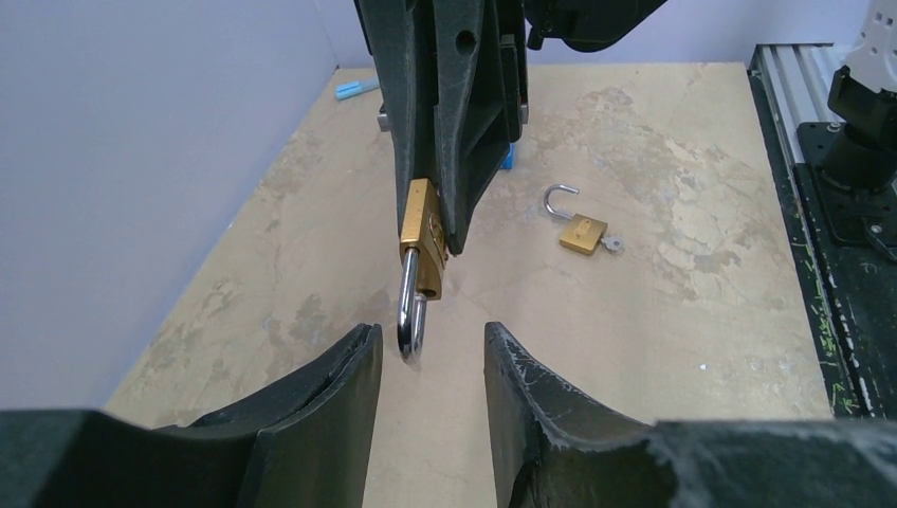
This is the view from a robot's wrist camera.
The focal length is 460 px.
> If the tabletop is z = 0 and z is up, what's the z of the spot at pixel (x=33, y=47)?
28.0 centimetres.
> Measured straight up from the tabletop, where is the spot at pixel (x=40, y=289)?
13.0 centimetres.
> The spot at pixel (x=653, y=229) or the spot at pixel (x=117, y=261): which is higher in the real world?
The spot at pixel (x=117, y=261).
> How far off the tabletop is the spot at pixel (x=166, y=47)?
21.3 centimetres.
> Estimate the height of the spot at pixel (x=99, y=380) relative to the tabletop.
1.9 centimetres.
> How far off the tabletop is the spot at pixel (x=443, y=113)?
32.2 centimetres.
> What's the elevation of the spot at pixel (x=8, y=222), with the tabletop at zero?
19.0 centimetres.
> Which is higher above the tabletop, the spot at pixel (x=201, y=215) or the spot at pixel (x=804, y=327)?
The spot at pixel (x=201, y=215).
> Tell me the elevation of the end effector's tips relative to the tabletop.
29.4 centimetres.
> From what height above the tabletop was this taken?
42.3 centimetres.
